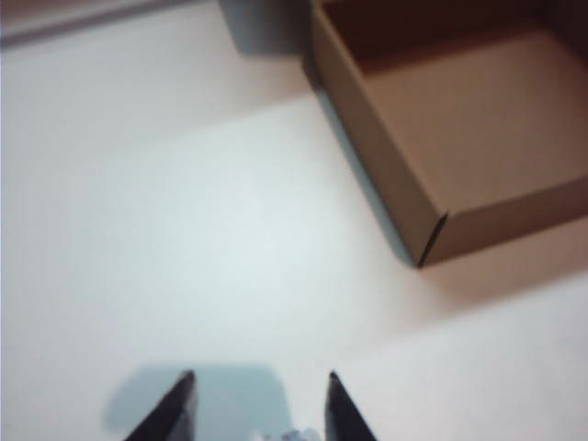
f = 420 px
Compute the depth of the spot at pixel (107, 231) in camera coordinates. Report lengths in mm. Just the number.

270

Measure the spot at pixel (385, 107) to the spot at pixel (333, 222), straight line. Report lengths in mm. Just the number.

107

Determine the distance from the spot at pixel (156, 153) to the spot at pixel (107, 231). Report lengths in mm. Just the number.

67

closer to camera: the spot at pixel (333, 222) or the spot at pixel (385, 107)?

spot at pixel (333, 222)

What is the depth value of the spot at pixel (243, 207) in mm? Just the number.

275

